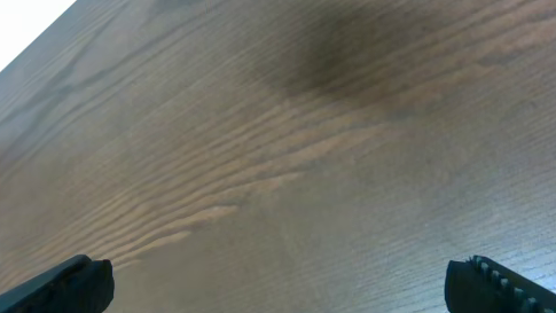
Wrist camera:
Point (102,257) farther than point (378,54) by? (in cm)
11.5 centimetres.
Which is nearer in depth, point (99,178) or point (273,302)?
Point (273,302).
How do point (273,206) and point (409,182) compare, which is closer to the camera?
Point (409,182).
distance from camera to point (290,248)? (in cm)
33.3 centimetres.
